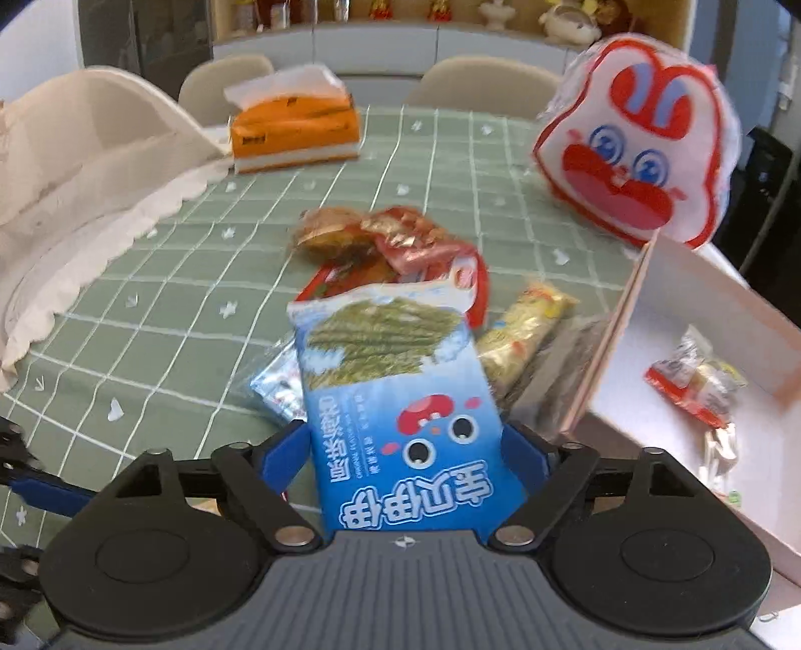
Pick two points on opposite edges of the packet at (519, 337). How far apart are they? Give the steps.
Physical size ≈ 2.9 cm
Endpoints: (498, 321), (536, 350)
Size in pixels = sqrt((536 - 498)^2 + (350 - 321)^2) = 48 px
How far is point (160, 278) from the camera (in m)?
0.267
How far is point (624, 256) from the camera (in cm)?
31.1
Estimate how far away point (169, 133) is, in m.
0.381
